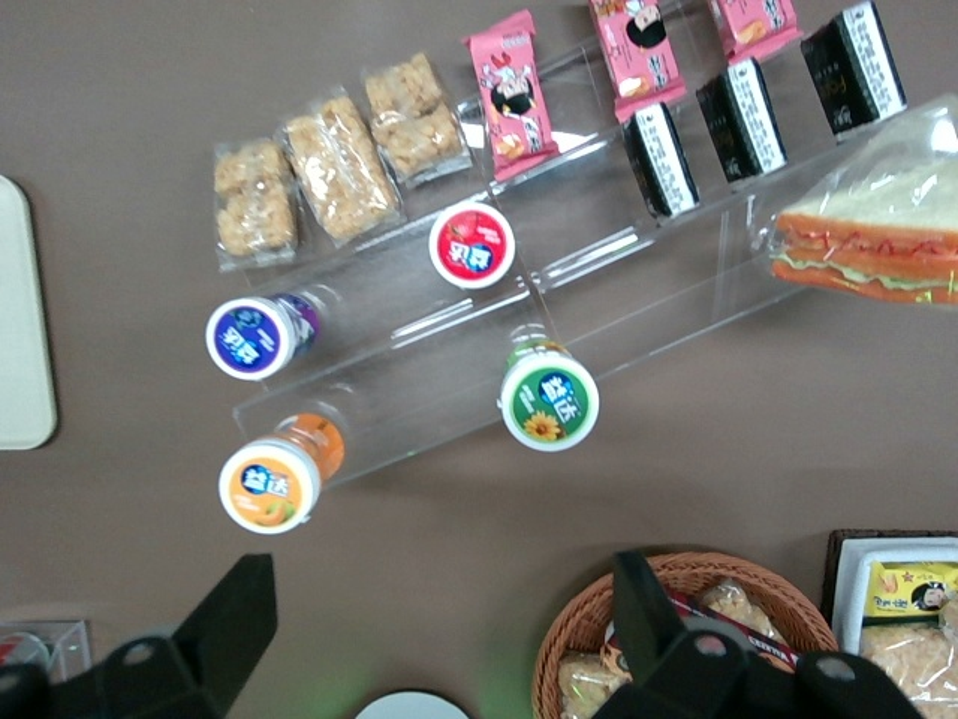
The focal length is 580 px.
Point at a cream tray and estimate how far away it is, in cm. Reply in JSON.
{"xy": [18, 315], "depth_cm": 55.2}
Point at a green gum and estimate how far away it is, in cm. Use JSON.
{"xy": [550, 399], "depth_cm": 32.2}
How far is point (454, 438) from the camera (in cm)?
56.7
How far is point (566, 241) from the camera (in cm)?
53.2
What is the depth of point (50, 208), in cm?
53.8
